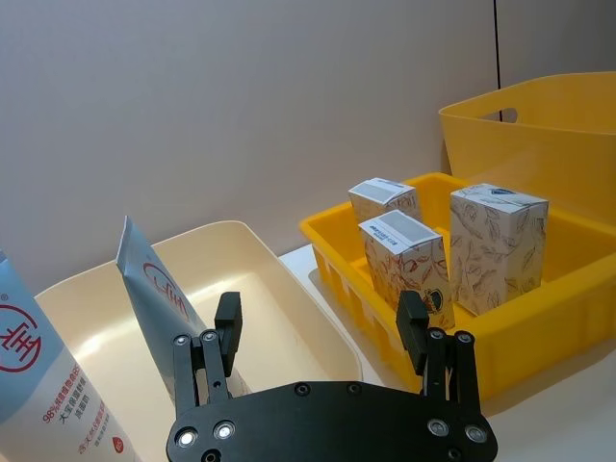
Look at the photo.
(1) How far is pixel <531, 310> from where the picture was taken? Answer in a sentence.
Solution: The depth of pixel <531, 310> is 21.6 cm.
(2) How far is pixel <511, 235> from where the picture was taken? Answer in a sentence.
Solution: The depth of pixel <511, 235> is 25.5 cm.
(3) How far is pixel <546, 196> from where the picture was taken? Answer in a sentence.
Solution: The depth of pixel <546, 196> is 38.6 cm.
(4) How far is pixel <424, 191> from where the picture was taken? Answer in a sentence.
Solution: The depth of pixel <424, 191> is 44.4 cm.
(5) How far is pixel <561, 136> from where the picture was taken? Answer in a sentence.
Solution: The depth of pixel <561, 136> is 33.6 cm.
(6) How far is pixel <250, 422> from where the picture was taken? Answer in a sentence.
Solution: The depth of pixel <250, 422> is 11.9 cm.
